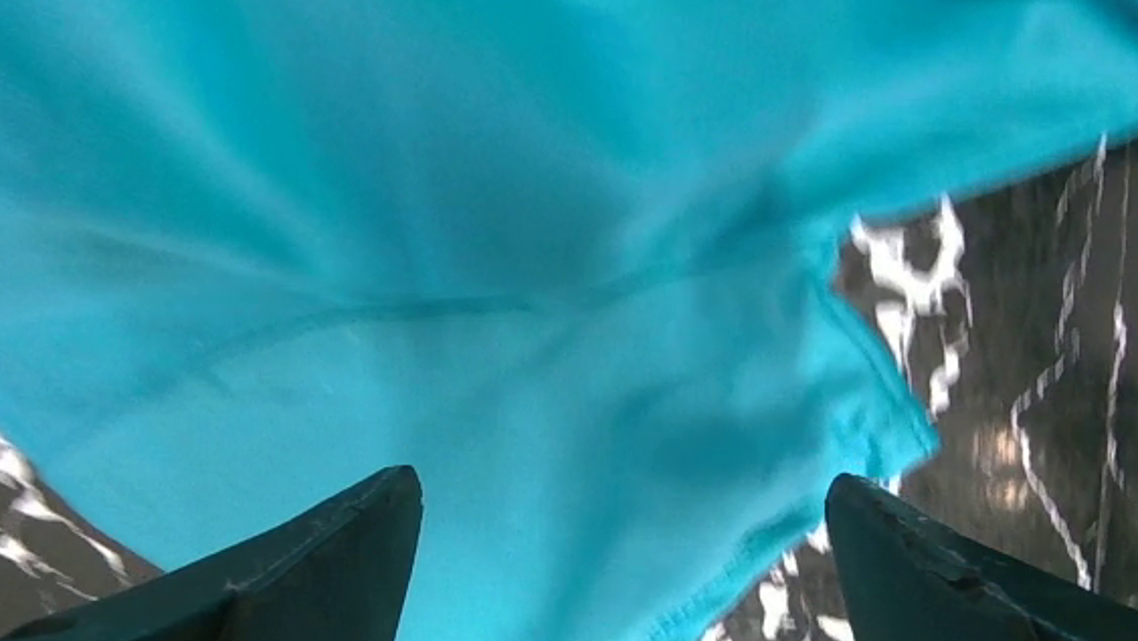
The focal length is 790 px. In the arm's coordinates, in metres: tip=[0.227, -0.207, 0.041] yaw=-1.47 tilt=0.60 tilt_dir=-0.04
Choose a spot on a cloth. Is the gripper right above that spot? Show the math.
Cloth: pixel (471, 191)
Going straight down, the gripper lands at: (614, 449)
Offset right in the image ≈ -0.028 m
Offset up in the image ≈ 0.054 m
Image right, in the arm's axes = (cos(yaw), sin(yaw)) = (cos(-1.47), sin(-1.47)) = (0.101, -0.995)
Image up, in the arm's axes = (-sin(yaw), cos(yaw)) = (0.995, 0.101)
Move = offset right × image right + offset up × image up = -0.028 × (0.101, -0.995) + 0.054 × (0.995, 0.101) = (0.051, 0.033) m
New position = tip + move = (0.227, -0.207) + (0.051, 0.033) = (0.278, -0.174) m
Length of the move = √(0.051² + 0.033²) = 0.061 m
Lined up (within 0.02 m)? 0.061 ≥ 0.02, so no
